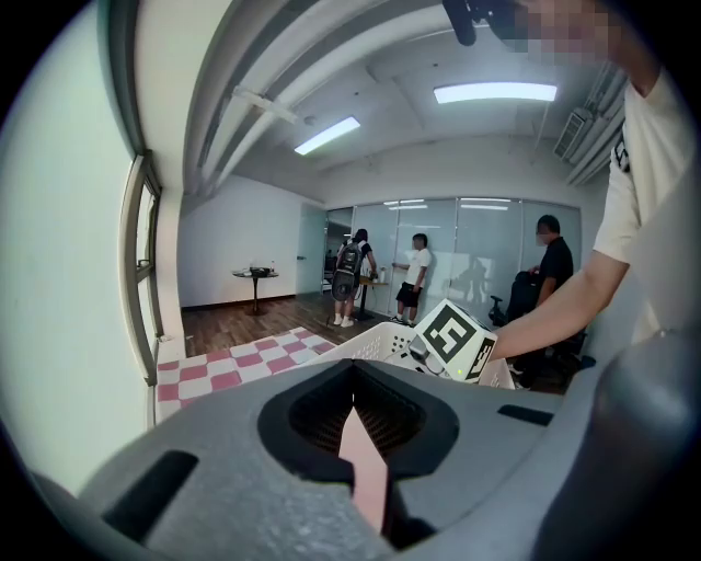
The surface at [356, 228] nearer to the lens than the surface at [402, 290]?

No.

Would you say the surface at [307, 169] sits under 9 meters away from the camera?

Yes.

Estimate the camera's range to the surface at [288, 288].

3.78 meters.

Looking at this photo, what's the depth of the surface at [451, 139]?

2.20 meters.

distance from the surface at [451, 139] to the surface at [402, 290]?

2.99 meters.

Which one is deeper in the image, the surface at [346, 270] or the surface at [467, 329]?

The surface at [346, 270].

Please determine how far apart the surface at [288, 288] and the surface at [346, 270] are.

1.96 meters.

